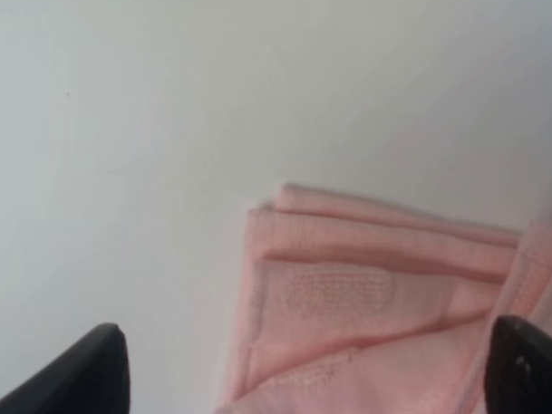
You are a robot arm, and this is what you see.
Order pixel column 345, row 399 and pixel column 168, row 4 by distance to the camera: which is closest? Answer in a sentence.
Pretty sure it's pixel column 168, row 4.

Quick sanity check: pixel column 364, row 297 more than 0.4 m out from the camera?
Nope

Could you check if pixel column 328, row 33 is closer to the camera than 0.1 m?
Nope

